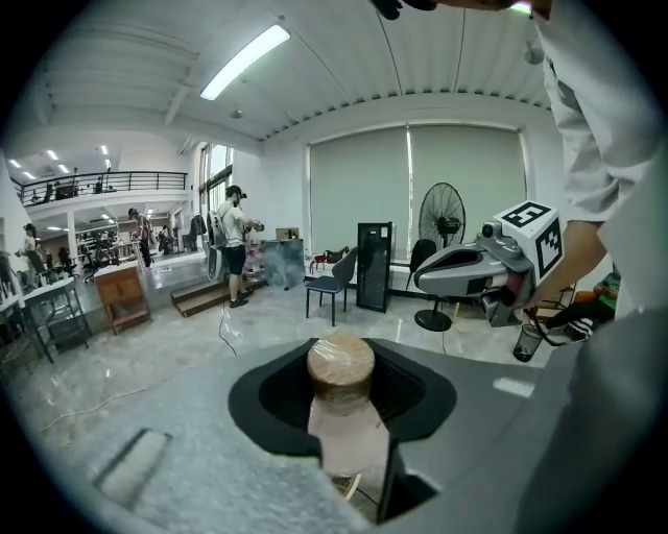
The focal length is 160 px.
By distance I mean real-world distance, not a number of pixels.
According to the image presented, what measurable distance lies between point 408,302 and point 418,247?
2.591 feet

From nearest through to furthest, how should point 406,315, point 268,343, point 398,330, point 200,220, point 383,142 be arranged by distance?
point 268,343 → point 398,330 → point 406,315 → point 383,142 → point 200,220

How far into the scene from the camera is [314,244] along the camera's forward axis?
2.912m

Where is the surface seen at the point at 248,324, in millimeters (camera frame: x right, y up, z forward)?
(-972, -682, 1548)

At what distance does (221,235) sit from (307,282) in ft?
5.317

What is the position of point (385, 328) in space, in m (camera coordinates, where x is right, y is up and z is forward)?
(0.510, -0.677, 1.541)

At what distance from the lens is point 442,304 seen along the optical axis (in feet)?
6.232

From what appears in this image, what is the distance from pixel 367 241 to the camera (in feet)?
5.753

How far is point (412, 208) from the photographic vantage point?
206.4 cm

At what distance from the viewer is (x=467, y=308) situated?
1735 mm

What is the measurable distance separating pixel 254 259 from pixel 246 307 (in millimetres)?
992

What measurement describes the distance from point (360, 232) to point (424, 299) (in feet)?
4.577

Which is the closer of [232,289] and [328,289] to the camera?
[328,289]

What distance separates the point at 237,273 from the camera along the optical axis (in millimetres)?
1906

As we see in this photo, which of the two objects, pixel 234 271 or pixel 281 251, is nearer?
pixel 234 271

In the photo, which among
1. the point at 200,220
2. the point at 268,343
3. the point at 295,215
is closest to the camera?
the point at 268,343

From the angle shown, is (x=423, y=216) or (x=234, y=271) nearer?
(x=423, y=216)

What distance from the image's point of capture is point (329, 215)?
8.718 feet

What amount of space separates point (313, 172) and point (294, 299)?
2.216 m

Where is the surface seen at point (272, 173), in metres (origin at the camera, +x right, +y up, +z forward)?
(-1.270, 1.790, 2.762)

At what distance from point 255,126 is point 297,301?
312.6 cm

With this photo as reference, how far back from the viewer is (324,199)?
2633 millimetres

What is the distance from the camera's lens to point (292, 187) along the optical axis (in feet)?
8.688
